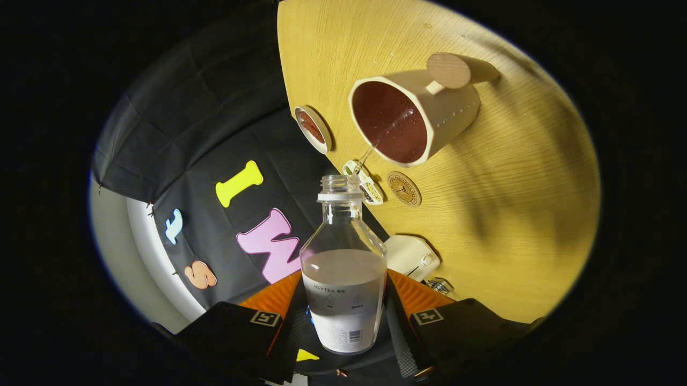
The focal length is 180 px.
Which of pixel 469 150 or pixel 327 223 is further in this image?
pixel 469 150

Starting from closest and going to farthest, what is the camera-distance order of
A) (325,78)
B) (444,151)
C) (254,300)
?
(254,300) → (444,151) → (325,78)

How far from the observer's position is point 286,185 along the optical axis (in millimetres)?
763

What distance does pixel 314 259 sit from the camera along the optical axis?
10.7 cm

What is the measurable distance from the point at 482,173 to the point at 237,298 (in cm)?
109.0

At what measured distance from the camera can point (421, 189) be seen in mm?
334

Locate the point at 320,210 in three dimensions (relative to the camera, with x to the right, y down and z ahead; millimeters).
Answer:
(-123, 51, 748)

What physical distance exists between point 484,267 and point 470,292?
0.228 metres

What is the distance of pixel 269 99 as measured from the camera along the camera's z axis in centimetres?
77.4

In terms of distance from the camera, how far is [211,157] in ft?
2.551

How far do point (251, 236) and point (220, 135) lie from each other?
2.303 ft

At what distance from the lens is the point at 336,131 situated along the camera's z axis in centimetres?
47.3

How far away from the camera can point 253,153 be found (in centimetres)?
79.1

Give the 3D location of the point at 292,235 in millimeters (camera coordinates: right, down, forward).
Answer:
(-242, 176, 719)

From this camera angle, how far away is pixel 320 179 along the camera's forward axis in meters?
0.775

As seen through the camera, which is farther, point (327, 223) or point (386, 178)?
point (386, 178)

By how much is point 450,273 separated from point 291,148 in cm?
90.2

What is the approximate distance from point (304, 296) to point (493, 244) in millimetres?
328

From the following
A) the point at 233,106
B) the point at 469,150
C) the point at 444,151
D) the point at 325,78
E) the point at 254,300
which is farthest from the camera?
the point at 233,106

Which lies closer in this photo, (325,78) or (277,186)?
(325,78)

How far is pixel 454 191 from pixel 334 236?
24.6 cm

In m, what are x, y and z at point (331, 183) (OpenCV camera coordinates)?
(-0.011, -0.013, 0.115)

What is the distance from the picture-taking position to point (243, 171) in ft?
2.518
